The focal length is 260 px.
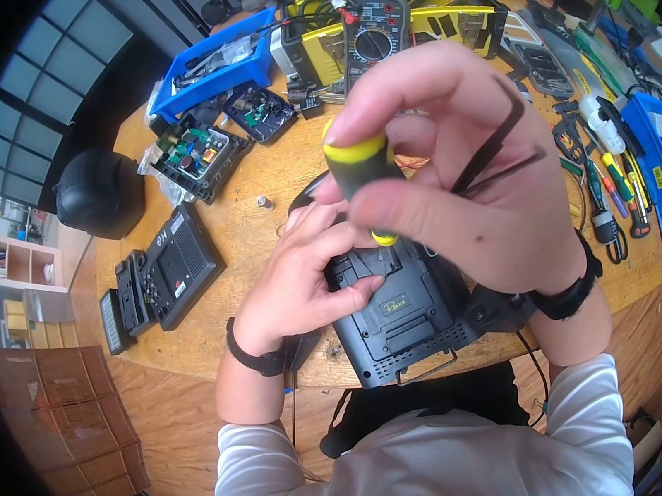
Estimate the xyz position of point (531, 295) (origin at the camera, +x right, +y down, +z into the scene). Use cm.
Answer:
(12.9, 3.2, 12.6)

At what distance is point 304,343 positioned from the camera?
282 mm

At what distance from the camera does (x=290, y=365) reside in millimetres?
294

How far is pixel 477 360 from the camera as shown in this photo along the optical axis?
0.26 meters

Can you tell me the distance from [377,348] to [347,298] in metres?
0.06

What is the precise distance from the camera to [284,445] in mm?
258

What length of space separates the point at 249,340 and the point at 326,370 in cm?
13.8

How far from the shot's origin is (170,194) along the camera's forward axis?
407 mm

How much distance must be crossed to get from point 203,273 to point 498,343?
42.5 centimetres

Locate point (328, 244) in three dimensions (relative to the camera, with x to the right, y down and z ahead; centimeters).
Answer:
(-0.2, -0.3, 20.0)

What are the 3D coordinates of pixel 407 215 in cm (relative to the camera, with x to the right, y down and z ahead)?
(2.6, -1.1, 8.3)

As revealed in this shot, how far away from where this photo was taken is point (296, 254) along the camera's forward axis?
200mm

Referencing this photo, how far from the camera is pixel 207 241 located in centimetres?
37.5

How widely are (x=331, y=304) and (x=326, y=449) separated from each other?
416mm

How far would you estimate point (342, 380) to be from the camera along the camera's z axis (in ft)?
1.01

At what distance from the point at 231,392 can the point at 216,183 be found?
11.99 inches

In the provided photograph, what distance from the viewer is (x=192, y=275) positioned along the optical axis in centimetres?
35.7
